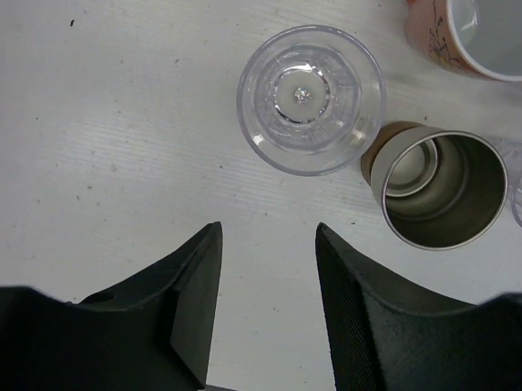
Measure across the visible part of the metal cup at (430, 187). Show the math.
Actual size ≈ 9.5 cm
Edge pixels: (364, 176), (505, 201)
Apparent size = √((505 - 364)² + (201 - 176)²) = 143 px
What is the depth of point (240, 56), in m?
0.278
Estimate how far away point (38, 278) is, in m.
0.337
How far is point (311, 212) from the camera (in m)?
0.313
